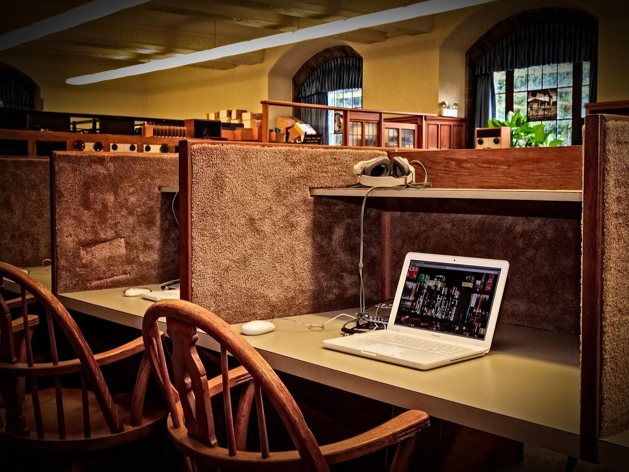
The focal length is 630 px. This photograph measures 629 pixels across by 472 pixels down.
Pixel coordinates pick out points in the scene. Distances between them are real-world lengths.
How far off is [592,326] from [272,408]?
971mm

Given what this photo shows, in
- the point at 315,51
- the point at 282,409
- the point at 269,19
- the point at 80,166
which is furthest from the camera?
the point at 315,51

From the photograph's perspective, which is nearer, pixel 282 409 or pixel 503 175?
pixel 282 409

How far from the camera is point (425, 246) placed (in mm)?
1739

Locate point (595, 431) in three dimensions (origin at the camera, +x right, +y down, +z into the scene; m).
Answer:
(0.36, 0.25, 0.81)

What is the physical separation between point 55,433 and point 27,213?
4.73 ft

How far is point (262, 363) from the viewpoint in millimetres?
869

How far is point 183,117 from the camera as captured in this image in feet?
43.0

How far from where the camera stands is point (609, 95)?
6.90 metres

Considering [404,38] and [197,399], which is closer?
[197,399]

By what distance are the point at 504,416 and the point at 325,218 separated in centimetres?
91

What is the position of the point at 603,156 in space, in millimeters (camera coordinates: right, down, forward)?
(377, -103, 821)

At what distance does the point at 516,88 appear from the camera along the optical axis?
327 inches

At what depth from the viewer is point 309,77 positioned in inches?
425

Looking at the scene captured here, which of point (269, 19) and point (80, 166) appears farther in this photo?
point (269, 19)

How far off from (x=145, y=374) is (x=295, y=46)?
9.36 metres

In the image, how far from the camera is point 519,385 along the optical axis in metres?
1.04

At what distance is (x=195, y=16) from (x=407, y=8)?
370 centimetres

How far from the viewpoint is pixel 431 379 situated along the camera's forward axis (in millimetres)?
1071

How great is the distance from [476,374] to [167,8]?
25.2ft

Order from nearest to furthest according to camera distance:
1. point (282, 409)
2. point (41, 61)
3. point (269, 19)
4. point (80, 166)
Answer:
point (282, 409) → point (80, 166) → point (269, 19) → point (41, 61)

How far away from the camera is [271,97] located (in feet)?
35.5

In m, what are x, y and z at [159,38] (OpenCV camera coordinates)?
(-2.43, -3.10, 9.84)
